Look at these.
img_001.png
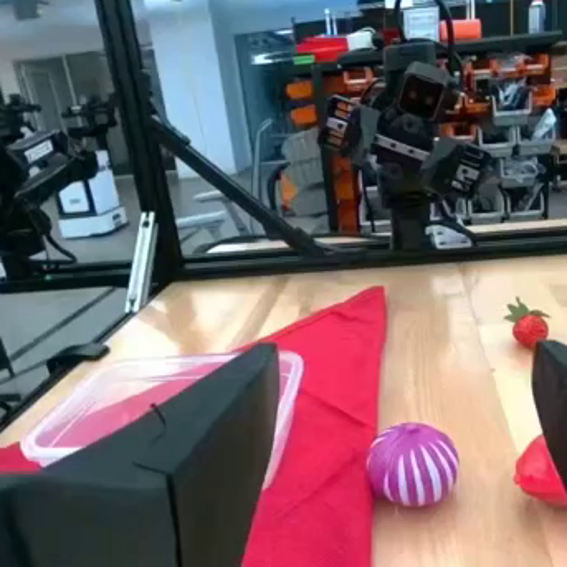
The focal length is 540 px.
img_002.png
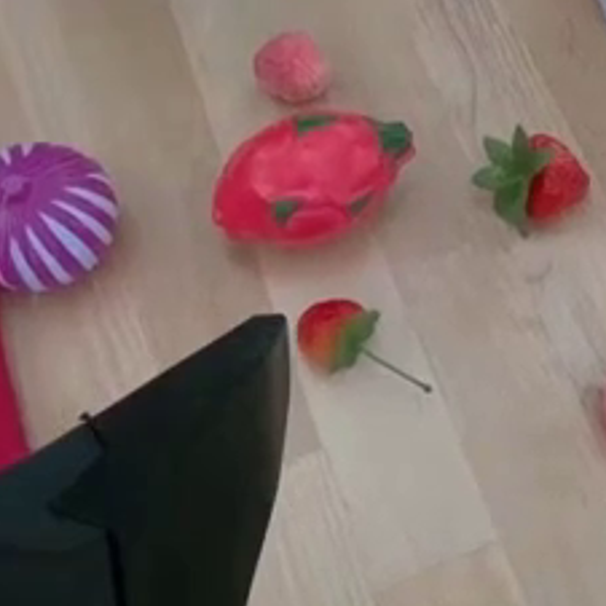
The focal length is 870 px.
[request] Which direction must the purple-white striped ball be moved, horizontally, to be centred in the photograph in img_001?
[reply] left
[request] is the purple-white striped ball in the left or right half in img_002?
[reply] left
